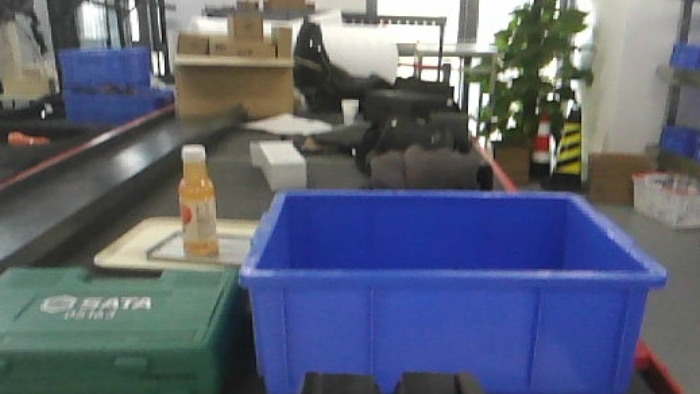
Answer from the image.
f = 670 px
(1) In photo terms, if a rope tied to the orange bottle at (194, 186) is pulled rightwards, does the orange bottle at (194, 186) move away from the centre or toward the centre?
Solution: toward the centre
(2) If the camera pans left, will the orange bottle at (194, 186) drift toward the middle of the frame?
Solution: yes
